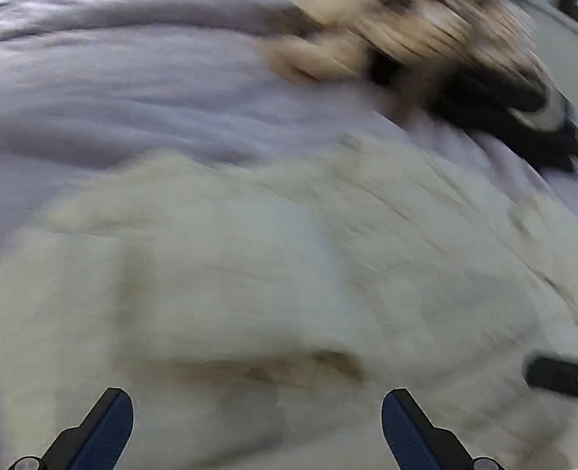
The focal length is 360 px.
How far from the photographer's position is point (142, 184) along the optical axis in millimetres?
264

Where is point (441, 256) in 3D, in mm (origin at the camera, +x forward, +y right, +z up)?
(261, 118, -13)

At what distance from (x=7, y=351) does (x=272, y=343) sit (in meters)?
0.158

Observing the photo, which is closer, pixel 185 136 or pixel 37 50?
pixel 185 136

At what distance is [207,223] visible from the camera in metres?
0.248

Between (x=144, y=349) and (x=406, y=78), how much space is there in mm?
452

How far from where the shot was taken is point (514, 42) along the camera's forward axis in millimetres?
478

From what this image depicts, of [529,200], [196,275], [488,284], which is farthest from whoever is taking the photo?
[529,200]

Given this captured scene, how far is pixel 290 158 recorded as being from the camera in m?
0.339

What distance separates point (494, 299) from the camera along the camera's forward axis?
24.0 centimetres

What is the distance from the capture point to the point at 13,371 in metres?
0.146

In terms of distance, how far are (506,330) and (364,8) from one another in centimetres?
61.5

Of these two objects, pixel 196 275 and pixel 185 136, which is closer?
pixel 196 275

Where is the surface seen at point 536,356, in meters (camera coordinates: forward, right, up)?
(0.203, 0.181, -0.078)

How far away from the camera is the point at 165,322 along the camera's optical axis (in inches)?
7.46

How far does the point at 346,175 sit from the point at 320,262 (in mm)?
118

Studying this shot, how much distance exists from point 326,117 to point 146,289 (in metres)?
0.332

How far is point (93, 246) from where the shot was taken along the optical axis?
0.207m

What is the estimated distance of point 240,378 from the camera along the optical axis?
0.176 meters

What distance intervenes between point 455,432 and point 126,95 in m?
0.482

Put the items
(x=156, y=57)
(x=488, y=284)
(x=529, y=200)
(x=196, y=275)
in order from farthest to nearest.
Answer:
(x=156, y=57) → (x=529, y=200) → (x=488, y=284) → (x=196, y=275)

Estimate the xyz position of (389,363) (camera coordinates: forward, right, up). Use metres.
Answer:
(0.193, 0.059, -0.072)

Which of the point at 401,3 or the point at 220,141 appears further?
the point at 401,3
